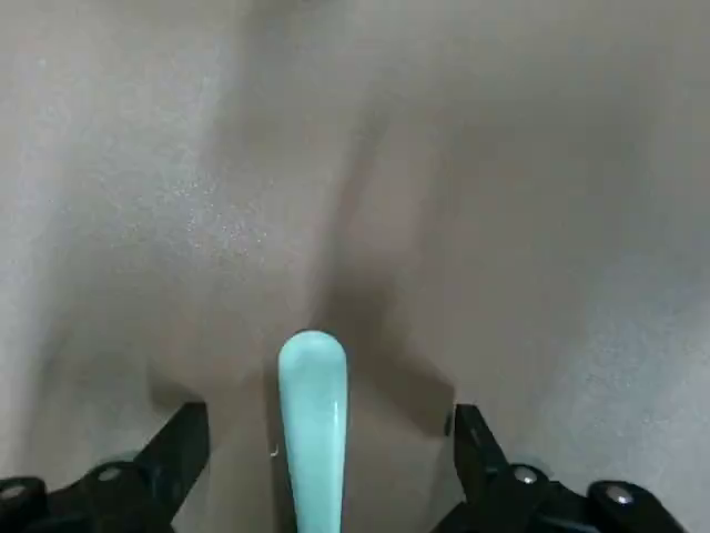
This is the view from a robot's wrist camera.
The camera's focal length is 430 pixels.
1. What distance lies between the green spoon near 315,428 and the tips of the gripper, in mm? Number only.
19
